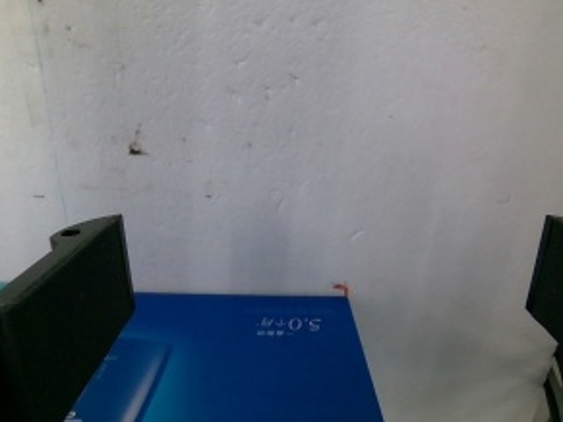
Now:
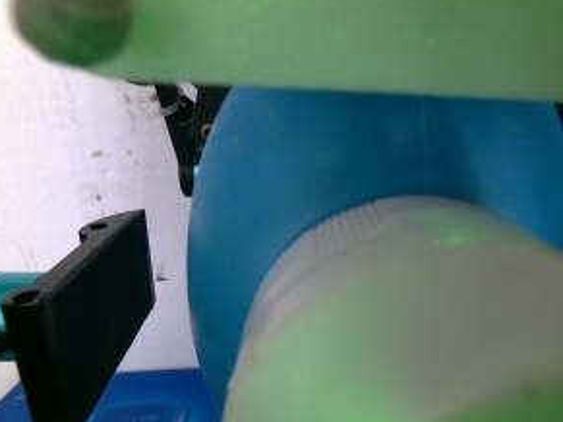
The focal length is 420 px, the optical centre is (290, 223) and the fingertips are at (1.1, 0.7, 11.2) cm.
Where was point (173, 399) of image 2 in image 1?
[146, 334]
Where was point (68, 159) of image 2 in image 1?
out of view
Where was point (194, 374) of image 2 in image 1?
[178, 299]
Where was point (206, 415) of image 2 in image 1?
[191, 359]
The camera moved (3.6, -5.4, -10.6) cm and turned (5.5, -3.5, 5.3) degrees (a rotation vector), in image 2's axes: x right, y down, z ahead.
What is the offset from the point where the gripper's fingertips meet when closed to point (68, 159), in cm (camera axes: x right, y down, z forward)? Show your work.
In image 1: out of view, so can't triangulate
Depth: about 29.6 cm
Right of the camera = (x - centre x) * depth / focal length = (68 - 290) * 29.6 / 420 = -15.6 cm
Down from the camera = (y - centre y) * depth / focal length = (159 - 223) * 29.6 / 420 = -4.5 cm
From the fingertips = (right, down, depth) - fingertips = (-15.6, -4.5, 29.6) - (1.1, 0.7, 11.2) = (-16.7, -5.2, 18.4) cm
Between the fingers? no
